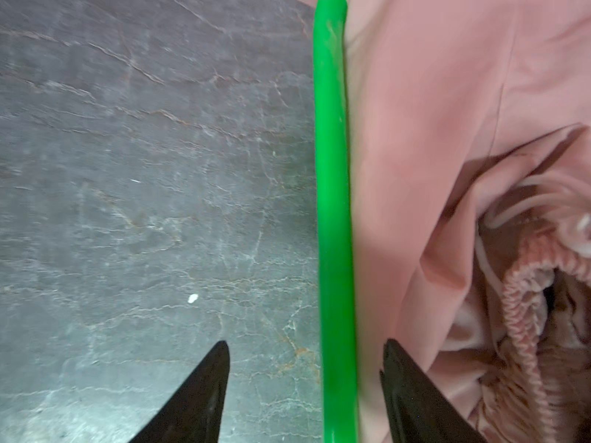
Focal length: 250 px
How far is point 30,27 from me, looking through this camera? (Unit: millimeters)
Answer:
Somewhere near 206 mm.
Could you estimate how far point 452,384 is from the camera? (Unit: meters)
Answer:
About 0.132 m.
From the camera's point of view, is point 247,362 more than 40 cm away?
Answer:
no
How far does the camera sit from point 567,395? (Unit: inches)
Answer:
4.7 in from the camera.
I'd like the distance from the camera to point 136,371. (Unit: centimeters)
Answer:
It's roughly 18.6 cm from the lens.
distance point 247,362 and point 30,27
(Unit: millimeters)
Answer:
Looks like 310 mm.
